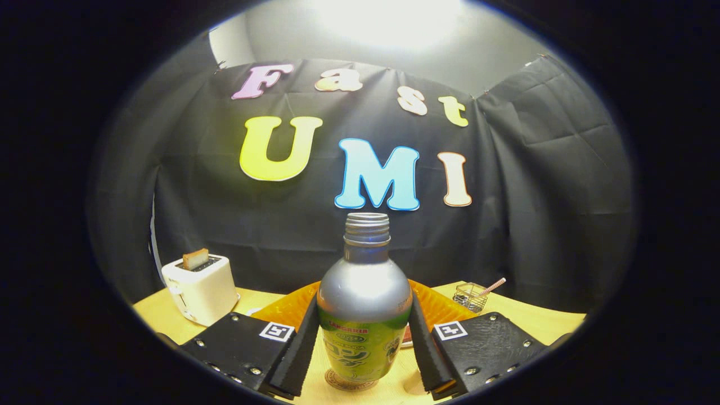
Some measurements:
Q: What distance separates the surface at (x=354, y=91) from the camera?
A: 68.9 centimetres.
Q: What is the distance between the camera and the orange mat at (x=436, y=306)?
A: 9.4 centimetres.
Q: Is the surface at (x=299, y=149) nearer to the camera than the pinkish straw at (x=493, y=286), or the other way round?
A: The pinkish straw at (x=493, y=286).
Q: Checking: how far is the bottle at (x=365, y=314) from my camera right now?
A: 8.6 centimetres.
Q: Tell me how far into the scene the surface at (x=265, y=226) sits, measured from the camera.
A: 54.9 centimetres.
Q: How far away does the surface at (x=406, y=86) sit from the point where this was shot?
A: 78.7 centimetres.
